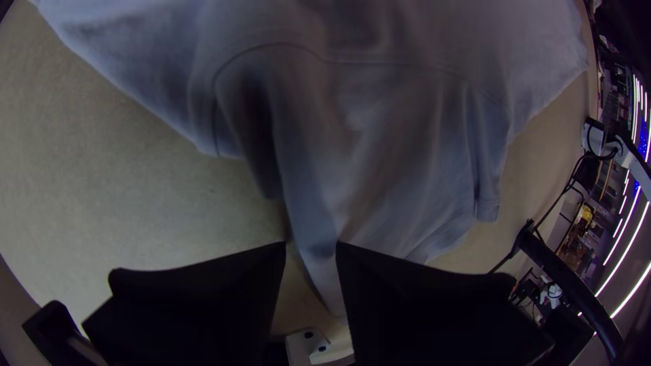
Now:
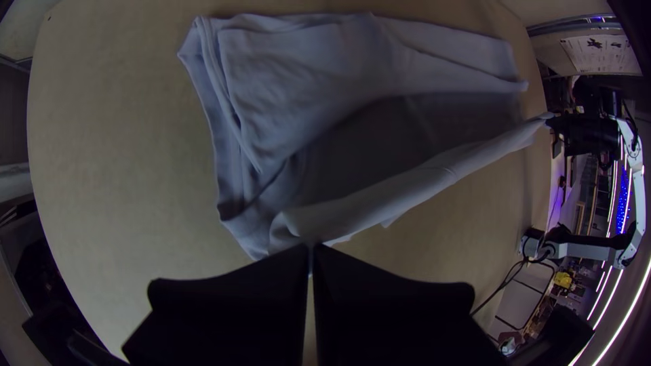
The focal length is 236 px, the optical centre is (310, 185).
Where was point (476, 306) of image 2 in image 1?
[545, 210]
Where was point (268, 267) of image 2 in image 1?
on the gripper
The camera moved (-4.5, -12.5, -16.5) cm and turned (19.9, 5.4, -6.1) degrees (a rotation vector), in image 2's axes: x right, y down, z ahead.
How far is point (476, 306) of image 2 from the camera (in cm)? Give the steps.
Same point in image 1: (545, 210)
Lens distortion: too large to triangulate
Depth: about 38.9 cm
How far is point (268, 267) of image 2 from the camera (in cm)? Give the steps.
Same point in image 1: it moves with the camera, so can't triangulate
Depth: about 6.9 cm
